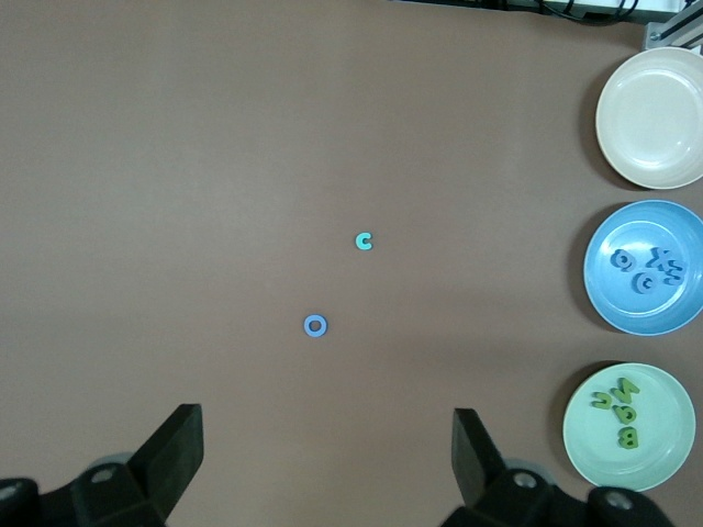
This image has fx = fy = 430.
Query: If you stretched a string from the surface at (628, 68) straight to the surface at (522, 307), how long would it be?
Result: 38.2 centimetres.
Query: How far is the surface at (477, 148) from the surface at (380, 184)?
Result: 15.2 centimetres.
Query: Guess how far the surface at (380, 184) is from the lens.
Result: 62.5 centimetres.
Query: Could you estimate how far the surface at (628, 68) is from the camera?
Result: 61.5 centimetres.
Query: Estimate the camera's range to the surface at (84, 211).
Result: 61.5 centimetres.
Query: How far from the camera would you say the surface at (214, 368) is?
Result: 63.3 centimetres.
